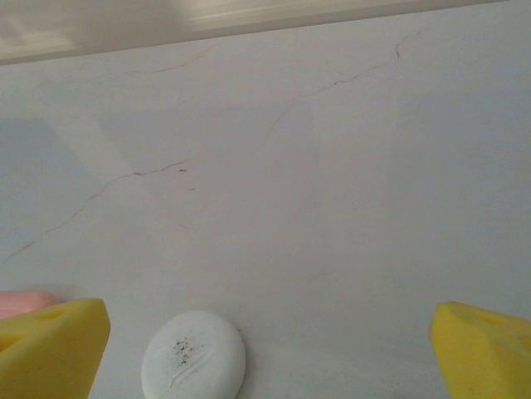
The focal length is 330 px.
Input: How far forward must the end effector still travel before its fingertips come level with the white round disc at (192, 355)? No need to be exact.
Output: About 3 cm.
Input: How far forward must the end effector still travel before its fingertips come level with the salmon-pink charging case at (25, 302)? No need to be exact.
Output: About 8 cm.
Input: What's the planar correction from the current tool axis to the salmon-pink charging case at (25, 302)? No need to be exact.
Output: 15 cm left, 7 cm down.
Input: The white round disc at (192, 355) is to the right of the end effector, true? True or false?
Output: False.
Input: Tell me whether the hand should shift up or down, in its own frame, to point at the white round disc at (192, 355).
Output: Down.
